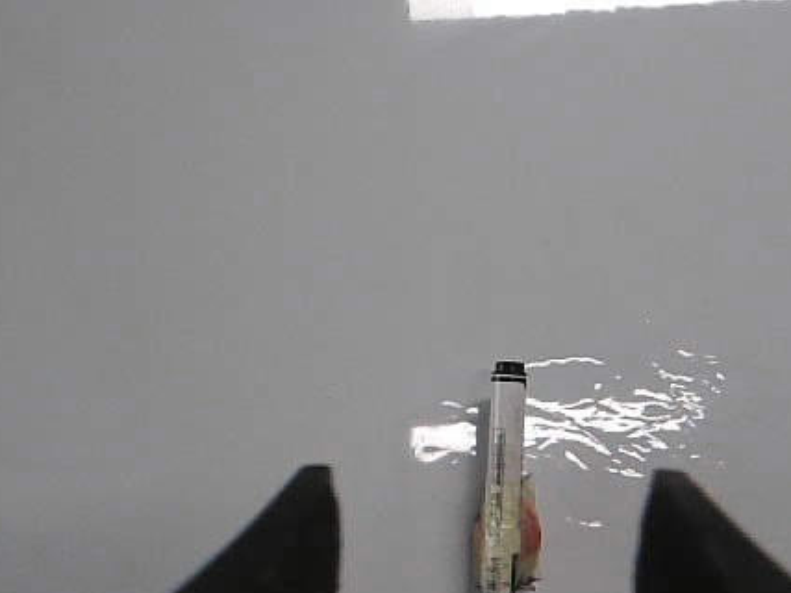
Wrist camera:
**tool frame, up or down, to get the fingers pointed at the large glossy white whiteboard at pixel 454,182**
Down.

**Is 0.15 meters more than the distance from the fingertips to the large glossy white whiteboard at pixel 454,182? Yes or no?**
No.

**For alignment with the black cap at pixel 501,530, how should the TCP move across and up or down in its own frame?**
Right 0.6 centimeters; down 13.5 centimeters.

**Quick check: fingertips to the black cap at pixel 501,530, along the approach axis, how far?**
About 18.5 centimeters.

